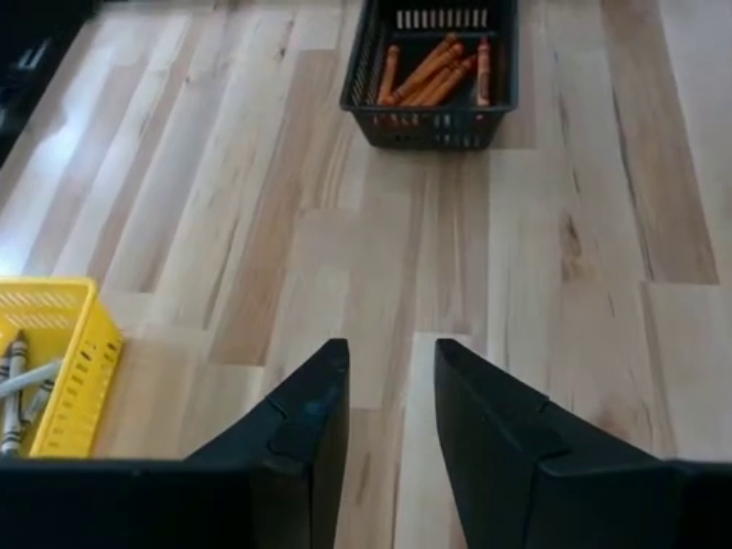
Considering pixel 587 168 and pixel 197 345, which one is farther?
pixel 587 168

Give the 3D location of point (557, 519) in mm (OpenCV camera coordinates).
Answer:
(21, 27, 56)

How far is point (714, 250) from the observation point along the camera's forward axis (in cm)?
30.4

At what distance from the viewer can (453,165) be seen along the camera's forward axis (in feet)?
1.174

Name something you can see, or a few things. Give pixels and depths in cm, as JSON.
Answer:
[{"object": "black bin", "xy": [427, 124], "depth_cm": 33.4}]

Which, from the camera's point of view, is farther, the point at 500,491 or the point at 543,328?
the point at 543,328

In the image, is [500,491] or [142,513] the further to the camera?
[500,491]

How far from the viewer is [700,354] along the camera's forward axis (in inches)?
10.87

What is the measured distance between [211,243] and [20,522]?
0.331m

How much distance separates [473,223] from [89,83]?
38.2cm

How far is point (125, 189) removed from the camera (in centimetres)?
38.6

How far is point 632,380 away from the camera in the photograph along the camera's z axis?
0.274 meters

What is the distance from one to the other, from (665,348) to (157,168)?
377 millimetres

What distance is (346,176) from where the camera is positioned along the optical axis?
36.5 centimetres

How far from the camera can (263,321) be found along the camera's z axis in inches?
12.53

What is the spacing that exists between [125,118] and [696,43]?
18.43 inches

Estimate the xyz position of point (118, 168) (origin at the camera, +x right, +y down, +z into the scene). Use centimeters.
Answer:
(-20.4, -8.7, 39.8)

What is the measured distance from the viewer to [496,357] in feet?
0.948
